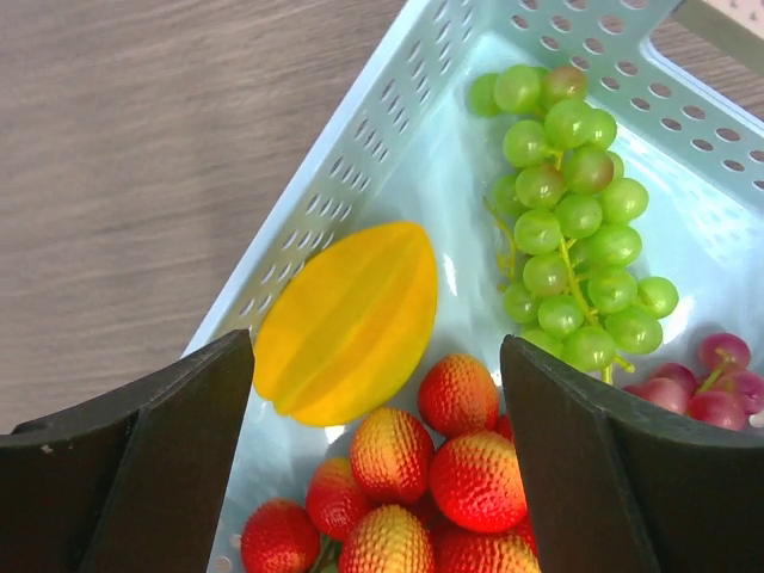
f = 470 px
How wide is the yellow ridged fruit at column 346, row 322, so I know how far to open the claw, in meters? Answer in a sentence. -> The true width of the yellow ridged fruit at column 346, row 322 is 0.065 m.
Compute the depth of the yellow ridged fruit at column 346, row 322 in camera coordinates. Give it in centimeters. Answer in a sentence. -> Measured from the camera, the yellow ridged fruit at column 346, row 322 is 19.4 cm away.
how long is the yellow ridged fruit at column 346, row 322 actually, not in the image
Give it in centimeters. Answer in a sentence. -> The overall length of the yellow ridged fruit at column 346, row 322 works out to 10.0 cm.
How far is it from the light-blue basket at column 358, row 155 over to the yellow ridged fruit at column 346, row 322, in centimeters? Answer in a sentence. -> The distance from the light-blue basket at column 358, row 155 to the yellow ridged fruit at column 346, row 322 is 6.7 cm.
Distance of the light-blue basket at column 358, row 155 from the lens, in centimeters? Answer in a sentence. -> In this image, the depth of the light-blue basket at column 358, row 155 is roughly 17.0 cm.
